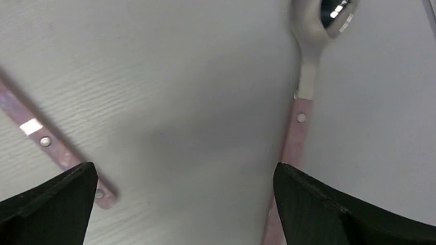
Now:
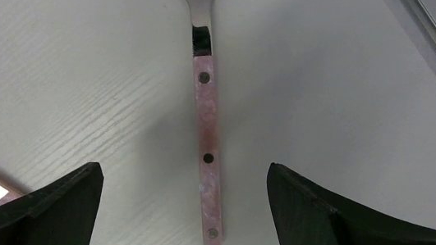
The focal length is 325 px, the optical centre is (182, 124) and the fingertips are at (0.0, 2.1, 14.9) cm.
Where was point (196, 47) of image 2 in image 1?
[298, 89]
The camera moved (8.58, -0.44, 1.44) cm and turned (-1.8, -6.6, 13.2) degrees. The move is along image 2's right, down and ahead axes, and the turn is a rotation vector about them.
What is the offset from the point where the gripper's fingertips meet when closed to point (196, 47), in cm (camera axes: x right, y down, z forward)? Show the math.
Match in image 1: (298, 89)
Lens distortion: small
Without the rotation = (298, 89) rotated by (1.8, 6.6, -13.2) degrees = (330, 45)
Shift in x = 330 − 196 = 134 px
Pixels from centre = 330 − 182 = 148 px
Depth = (focal length × move right − pixels from centre × move ahead) ÷ shift = (325 × 8.58 − 148 × 1.44) ÷ 134 = (2788.5 − 213.12) ÷ 134 = 2575.38 ÷ 134 = 19.2 cm
Right of the camera = (x − centre x) × depth ÷ focal length = (196 − 182) × 19.2 ÷ 325 = 0.8 cm
Down from the camera = (y − centre y) × depth ÷ focal length = (47 − 124) × 19.2 ÷ 325 = -4.5 cm
Offset = (right, down, depth) − fingertips = (0.8, -4.5, 19.2) − (0.0, 2.1, 14.9) = (0.8, -6.6, 4.3) cm
Between the fingers? no
